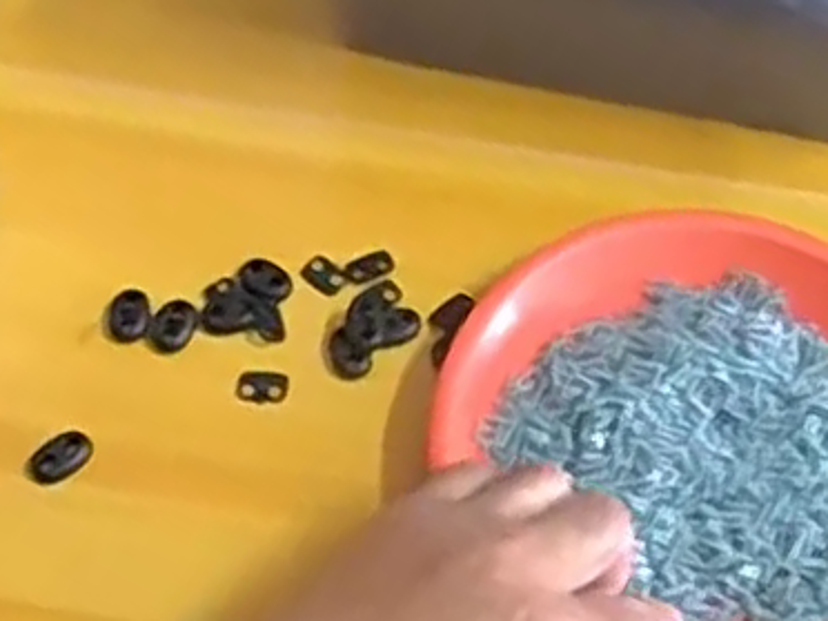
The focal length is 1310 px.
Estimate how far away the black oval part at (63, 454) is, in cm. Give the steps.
Edges: (30, 478), (89, 437)
Actual size ≈ 2.6 cm
Size in the image = sqrt((89 - 30)^2 + (478 - 437)^2) = 72 px
Depth = focal length * actual size / size in the image = 1310 * 2.6 / 72 = 47.3 cm
